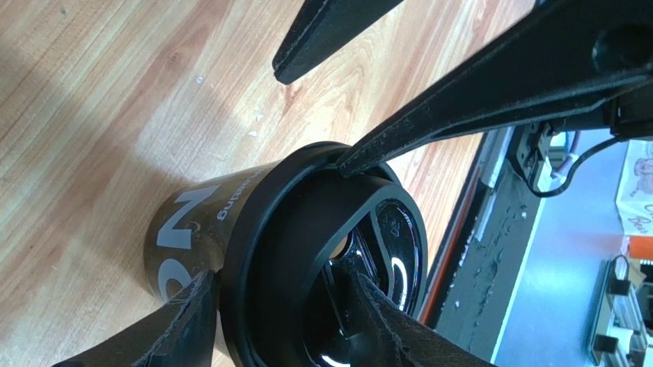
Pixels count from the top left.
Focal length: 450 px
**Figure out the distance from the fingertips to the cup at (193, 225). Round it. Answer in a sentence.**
From the fingertips, the distance to the cup at (193, 225) comes to 4cm.

